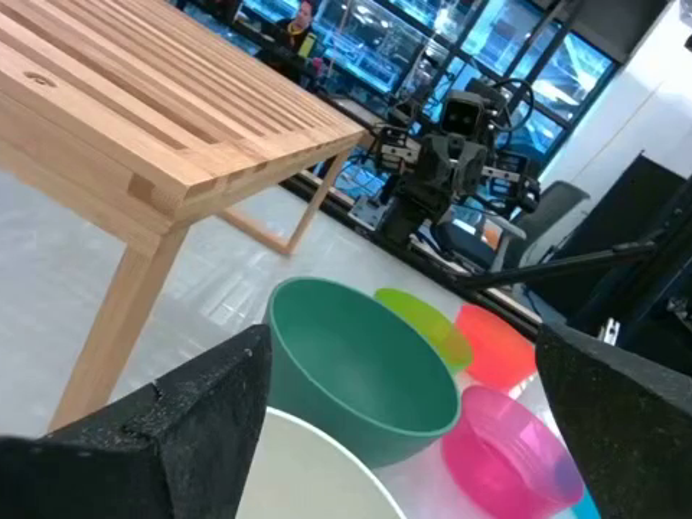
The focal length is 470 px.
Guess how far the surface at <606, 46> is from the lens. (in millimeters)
3813mm
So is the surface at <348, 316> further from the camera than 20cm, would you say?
yep
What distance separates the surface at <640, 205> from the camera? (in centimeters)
389.9cm
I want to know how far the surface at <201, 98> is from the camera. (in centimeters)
22.6cm
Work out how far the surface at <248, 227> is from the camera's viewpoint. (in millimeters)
552mm
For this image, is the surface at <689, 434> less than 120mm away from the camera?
yep
